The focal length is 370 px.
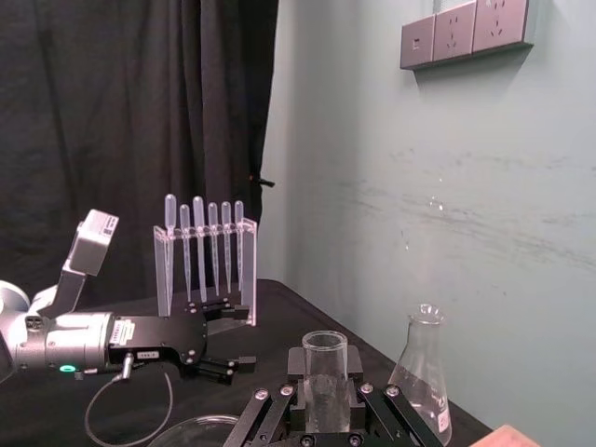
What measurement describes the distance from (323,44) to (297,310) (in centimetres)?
82.9

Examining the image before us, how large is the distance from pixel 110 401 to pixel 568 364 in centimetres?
70.2

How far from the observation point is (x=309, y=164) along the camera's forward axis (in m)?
1.240

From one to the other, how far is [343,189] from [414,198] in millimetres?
277

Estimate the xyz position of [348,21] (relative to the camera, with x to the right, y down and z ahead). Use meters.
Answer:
(0.131, -0.578, 1.012)

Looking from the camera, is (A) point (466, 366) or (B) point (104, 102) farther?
(B) point (104, 102)

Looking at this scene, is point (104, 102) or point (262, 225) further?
point (262, 225)

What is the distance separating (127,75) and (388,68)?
75.9cm

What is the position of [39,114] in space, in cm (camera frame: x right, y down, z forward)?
(-74.8, -32.9, 103.6)

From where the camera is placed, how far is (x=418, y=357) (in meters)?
0.398

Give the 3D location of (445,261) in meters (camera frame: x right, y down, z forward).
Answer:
(0.315, 0.070, 0.801)

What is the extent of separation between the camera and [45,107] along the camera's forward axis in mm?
1036

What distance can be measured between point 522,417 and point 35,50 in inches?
57.41

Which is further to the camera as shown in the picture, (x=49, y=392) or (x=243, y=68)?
(x=243, y=68)

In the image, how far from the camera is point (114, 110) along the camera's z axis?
3.584 feet

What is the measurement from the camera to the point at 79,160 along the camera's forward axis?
1.094m

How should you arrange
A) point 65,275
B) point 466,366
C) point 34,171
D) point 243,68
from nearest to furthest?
point 65,275, point 466,366, point 243,68, point 34,171

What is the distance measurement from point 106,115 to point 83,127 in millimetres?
74

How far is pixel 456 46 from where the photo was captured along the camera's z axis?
69.3 centimetres

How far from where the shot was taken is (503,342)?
699 mm

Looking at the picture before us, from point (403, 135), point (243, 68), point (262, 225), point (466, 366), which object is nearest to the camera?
point (466, 366)

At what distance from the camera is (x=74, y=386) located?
492 millimetres

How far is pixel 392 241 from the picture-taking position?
935 millimetres
